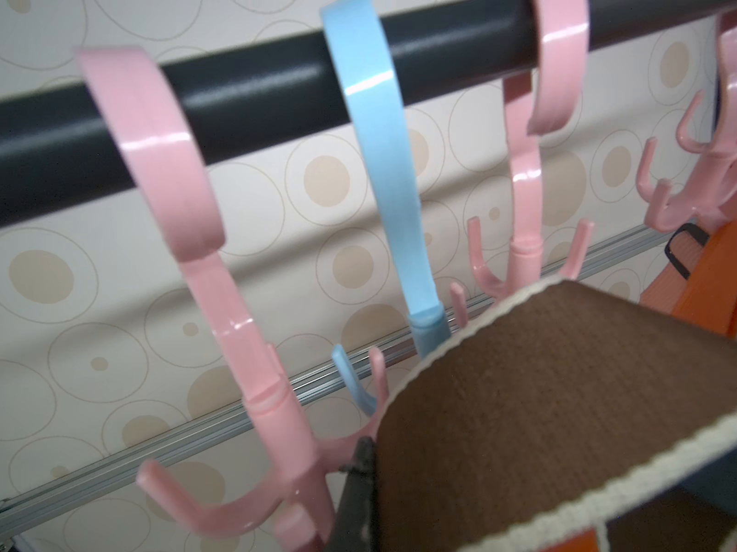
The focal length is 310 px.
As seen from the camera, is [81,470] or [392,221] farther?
[81,470]

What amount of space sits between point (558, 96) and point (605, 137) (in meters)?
0.52

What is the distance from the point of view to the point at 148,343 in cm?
39.6

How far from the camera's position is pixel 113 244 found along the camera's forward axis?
359 mm

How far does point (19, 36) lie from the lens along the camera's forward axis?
30.0 cm

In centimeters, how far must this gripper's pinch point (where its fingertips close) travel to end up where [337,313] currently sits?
35.0

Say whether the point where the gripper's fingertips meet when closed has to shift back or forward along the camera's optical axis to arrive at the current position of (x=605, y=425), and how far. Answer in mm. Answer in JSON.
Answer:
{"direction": "back", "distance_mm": 45}

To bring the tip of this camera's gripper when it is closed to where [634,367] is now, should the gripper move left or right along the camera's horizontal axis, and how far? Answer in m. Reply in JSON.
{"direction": "right", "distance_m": 0.046}

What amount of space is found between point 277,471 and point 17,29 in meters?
0.46

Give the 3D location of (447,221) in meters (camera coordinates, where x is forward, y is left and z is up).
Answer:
(0.441, -0.115, 0.074)

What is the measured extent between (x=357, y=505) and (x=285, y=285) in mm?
367

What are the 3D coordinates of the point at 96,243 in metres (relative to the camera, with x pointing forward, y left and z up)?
(0.356, 0.303, 0.034)

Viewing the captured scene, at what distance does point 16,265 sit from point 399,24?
0.48m

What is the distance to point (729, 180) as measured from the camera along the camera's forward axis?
0.489 ft

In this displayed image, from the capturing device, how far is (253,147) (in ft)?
0.21

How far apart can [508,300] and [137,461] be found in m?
0.52

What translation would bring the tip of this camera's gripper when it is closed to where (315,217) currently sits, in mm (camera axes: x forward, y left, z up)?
(304, 71, 121)

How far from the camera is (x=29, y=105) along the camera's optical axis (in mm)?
57

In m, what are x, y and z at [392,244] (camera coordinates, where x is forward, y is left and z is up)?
(0.077, -0.006, 0.007)

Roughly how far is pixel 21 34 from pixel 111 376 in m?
0.34

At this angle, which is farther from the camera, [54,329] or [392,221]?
[54,329]

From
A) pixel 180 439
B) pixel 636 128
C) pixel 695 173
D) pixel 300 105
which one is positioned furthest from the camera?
pixel 636 128

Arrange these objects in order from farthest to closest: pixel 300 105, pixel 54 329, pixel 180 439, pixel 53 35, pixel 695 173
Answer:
pixel 180 439, pixel 54 329, pixel 53 35, pixel 695 173, pixel 300 105

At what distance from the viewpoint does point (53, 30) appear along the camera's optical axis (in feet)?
1.00

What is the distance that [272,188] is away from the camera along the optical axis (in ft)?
1.25

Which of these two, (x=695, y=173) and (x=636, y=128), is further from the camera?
(x=636, y=128)

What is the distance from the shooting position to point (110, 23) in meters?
0.31
